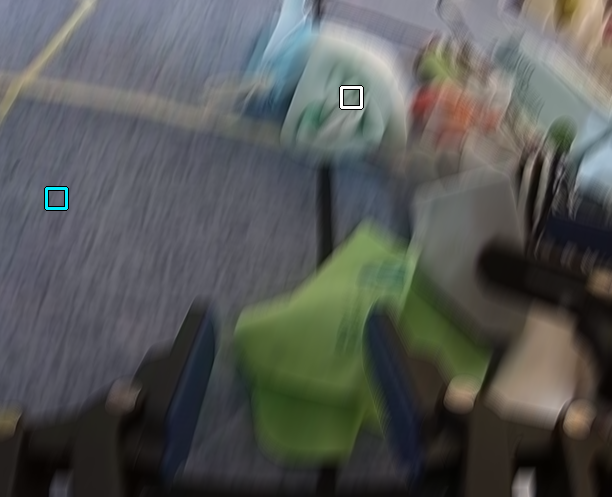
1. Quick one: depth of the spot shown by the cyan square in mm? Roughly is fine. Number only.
141
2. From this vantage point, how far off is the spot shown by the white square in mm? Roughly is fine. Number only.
176
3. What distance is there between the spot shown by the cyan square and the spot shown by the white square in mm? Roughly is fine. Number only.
134
